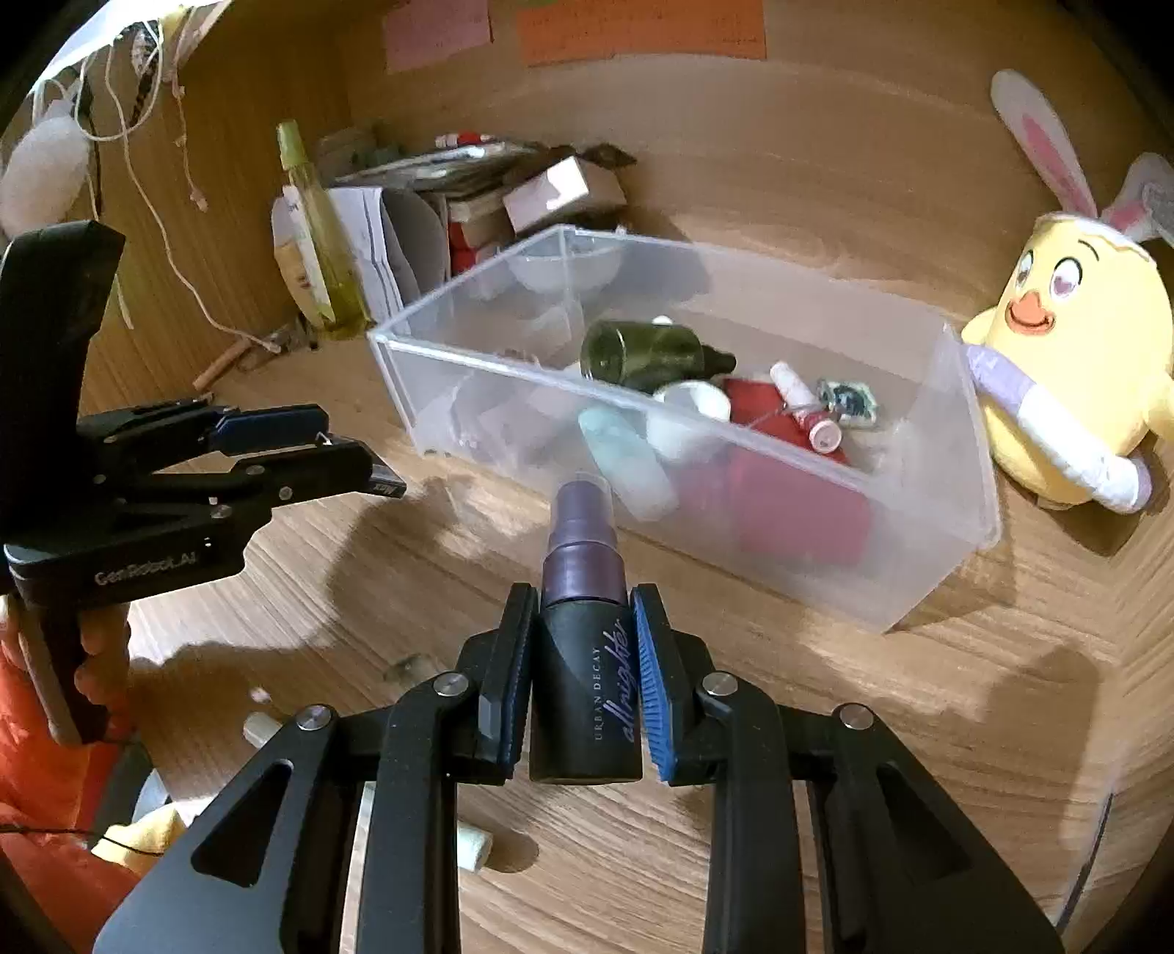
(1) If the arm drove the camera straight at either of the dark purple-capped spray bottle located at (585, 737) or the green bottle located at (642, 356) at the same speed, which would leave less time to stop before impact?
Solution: the dark purple-capped spray bottle
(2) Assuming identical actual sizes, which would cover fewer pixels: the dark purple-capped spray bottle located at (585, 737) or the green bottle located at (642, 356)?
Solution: the green bottle
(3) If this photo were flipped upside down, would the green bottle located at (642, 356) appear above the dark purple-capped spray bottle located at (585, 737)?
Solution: no
